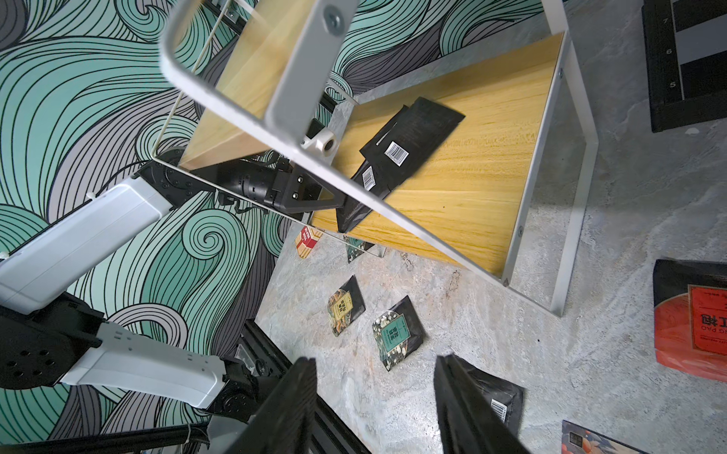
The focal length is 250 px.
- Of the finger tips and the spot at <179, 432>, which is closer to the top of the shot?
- The finger tips
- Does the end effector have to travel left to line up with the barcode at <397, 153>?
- No
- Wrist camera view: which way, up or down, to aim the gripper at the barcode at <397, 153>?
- Up
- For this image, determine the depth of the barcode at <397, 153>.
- 28.2 centimetres
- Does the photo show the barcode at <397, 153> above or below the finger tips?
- Above
